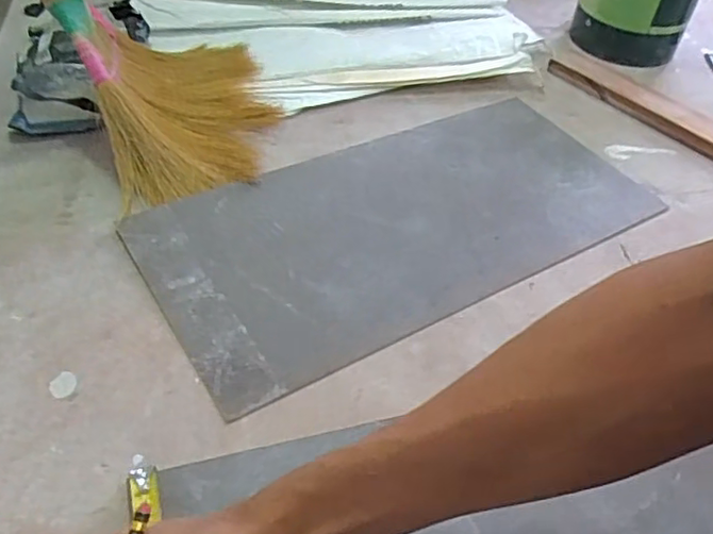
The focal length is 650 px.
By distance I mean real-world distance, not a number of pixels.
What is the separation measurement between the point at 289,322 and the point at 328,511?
27.0 centimetres

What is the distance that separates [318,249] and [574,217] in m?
0.29

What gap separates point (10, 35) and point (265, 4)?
0.34 meters

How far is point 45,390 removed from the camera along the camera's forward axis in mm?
510

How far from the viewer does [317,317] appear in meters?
0.59

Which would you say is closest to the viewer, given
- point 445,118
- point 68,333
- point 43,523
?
point 43,523

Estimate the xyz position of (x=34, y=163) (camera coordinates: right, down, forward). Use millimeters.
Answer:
(-342, -110, 693)

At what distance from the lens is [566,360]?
11.83 inches

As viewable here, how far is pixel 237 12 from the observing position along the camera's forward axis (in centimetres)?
91.7

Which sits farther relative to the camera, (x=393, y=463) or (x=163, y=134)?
(x=163, y=134)

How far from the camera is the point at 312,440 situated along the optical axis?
19.78 inches

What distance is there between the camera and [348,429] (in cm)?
51.2

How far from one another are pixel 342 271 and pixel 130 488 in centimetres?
27.2

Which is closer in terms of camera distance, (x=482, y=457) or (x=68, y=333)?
(x=482, y=457)

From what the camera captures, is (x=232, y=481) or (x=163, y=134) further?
(x=163, y=134)

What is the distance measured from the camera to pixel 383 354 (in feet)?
1.86

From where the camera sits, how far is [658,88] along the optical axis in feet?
3.00

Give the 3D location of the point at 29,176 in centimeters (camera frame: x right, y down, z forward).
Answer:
(-34.2, -9.5, 68.1)

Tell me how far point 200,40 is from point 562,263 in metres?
0.57

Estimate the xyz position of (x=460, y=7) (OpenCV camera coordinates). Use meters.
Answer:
(0.161, -0.403, 1.015)

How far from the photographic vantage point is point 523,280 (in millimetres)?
647

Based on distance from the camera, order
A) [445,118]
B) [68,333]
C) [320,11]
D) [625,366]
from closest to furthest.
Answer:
[625,366] → [68,333] → [445,118] → [320,11]

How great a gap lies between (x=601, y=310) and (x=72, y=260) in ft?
1.60
